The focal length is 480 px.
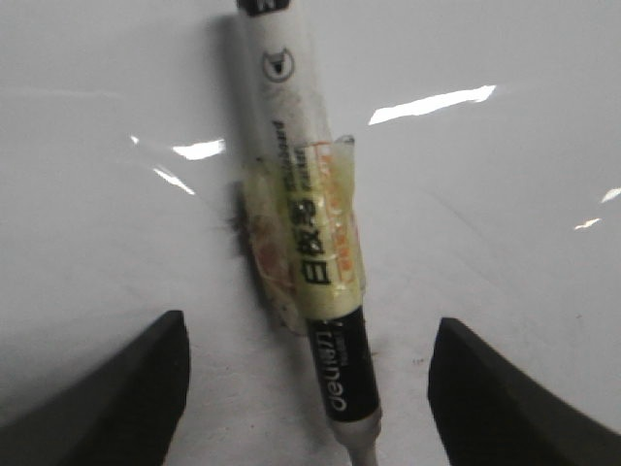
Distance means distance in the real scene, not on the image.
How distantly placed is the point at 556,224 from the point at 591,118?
0.123 ft

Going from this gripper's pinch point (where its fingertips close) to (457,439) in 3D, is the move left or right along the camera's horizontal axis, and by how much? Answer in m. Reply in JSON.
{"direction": "right", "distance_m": 0.027}

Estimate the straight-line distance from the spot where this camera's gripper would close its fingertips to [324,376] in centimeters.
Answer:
0.9

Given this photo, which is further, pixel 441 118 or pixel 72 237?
pixel 441 118

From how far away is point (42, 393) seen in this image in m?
0.115

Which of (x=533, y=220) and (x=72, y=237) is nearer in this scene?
(x=72, y=237)

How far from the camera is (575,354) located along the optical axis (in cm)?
18.4

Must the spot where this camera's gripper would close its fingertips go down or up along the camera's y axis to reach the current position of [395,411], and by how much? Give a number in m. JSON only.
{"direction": "down", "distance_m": 0.031}

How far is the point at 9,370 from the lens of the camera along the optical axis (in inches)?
4.37

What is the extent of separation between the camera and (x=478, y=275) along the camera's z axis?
15.9 centimetres

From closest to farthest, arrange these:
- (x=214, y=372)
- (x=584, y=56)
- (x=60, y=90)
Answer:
(x=60, y=90)
(x=214, y=372)
(x=584, y=56)

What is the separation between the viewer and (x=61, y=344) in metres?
0.114

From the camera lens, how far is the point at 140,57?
10.9cm

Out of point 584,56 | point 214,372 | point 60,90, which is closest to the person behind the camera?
point 60,90

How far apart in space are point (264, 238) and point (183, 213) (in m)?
0.021

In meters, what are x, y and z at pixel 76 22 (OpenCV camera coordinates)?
(-0.050, -0.041, 0.103)

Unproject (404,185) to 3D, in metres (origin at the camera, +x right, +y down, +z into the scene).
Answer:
(0.028, -0.008, 0.142)

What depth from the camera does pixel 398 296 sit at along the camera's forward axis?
149 mm

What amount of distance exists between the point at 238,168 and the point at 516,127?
3.55 inches

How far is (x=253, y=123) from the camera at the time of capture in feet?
0.405

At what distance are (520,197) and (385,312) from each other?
0.195 feet

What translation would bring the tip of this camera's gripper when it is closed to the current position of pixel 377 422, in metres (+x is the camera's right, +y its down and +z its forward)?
(0.018, 0.021, 0.009)

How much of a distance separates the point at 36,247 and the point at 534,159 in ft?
0.478

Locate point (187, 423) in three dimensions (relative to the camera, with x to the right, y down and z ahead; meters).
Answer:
(-0.025, 0.043, 0.098)

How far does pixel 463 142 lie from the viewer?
146 millimetres

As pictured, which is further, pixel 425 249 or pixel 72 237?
pixel 425 249
